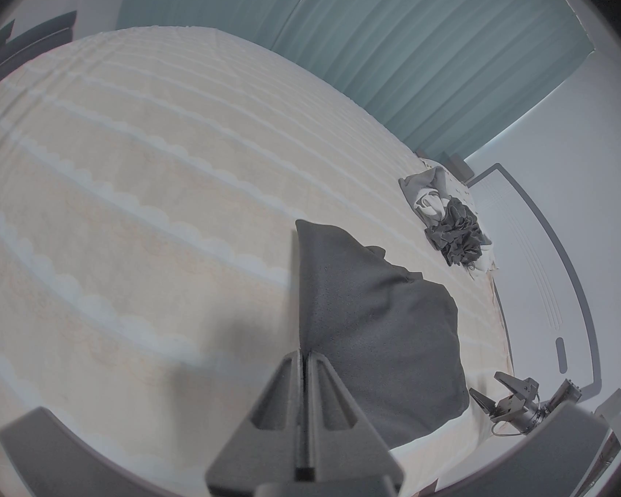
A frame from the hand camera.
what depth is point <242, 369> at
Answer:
approx. 10.4 centimetres
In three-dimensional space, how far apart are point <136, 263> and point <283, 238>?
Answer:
approx. 12.1 centimetres
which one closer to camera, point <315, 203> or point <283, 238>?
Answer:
point <283, 238>
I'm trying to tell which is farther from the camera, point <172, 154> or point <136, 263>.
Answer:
point <172, 154>
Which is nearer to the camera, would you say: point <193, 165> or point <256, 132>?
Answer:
point <193, 165>
